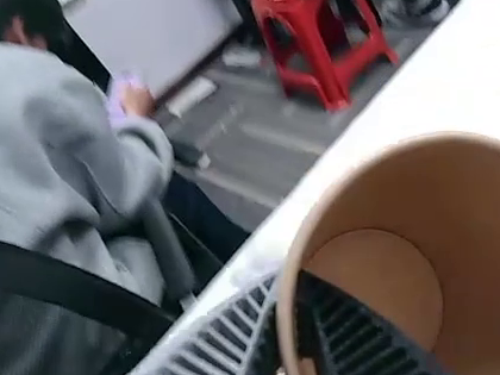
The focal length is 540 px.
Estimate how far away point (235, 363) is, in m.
0.098
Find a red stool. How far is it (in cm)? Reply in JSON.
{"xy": [304, 12], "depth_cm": 169.6}
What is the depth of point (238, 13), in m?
2.370
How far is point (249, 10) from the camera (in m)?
2.266
